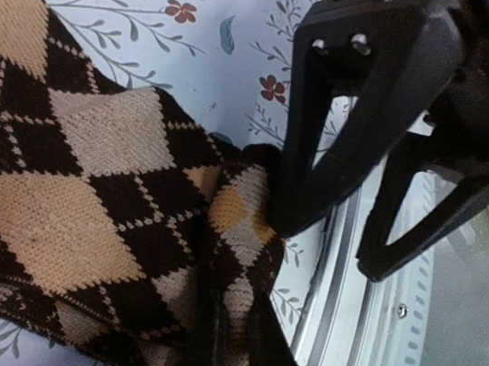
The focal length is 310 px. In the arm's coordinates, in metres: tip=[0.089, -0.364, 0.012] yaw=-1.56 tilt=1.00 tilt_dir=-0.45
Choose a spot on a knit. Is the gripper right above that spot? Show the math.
Knit: pixel (99, 214)
Where the gripper would land: (217, 300)
Gap right in the image ≈ -0.046 m
Gap up in the image ≈ 0.024 m
Image right, in the arm's axes = (cos(yaw), sin(yaw)) = (cos(-1.56), sin(-1.56)) = (0.011, -1.000)
Image up, in the arm's axes = (-sin(yaw), cos(yaw)) = (1.000, 0.011)
Move = gap right × image right + gap up × image up = -0.046 × (0.011, -1.000) + 0.024 × (1.000, 0.011) = (0.023, 0.046) m
Target = tip + move = (0.089, -0.364) + (0.023, 0.046) = (0.112, -0.318) m
Length of the move = √(0.023² + 0.046²) = 0.051 m
Lined up (within 0.02 m)? 0.051 ≥ 0.02, so no
